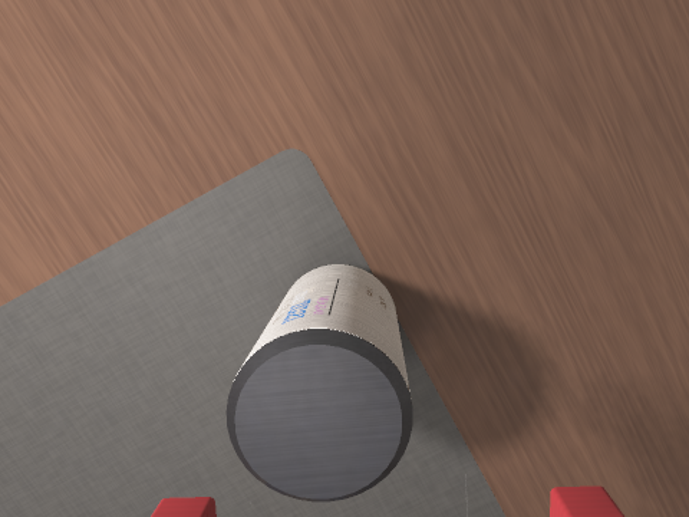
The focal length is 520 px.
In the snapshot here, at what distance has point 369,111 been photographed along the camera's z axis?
278 mm

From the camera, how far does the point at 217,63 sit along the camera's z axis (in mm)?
278

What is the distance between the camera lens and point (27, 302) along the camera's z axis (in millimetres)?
307

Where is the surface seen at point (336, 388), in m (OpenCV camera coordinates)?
(-0.002, 0.044, 0.177)

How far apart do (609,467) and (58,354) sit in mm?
338

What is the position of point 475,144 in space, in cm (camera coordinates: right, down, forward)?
(7.2, -6.2, 27.9)

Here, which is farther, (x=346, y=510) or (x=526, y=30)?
(x=346, y=510)

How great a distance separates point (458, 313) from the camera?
0.974 ft

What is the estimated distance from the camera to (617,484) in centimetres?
31.2

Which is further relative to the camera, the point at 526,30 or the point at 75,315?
the point at 75,315

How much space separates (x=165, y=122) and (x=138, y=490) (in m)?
0.221

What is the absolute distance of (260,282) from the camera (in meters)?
0.298

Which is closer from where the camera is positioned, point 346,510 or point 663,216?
point 663,216

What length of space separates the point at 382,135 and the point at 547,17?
10.5 centimetres

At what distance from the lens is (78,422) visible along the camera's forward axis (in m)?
0.320

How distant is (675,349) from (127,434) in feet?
1.086

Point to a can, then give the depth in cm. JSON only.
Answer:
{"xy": [325, 389], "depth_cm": 17.8}

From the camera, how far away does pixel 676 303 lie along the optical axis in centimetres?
28.9
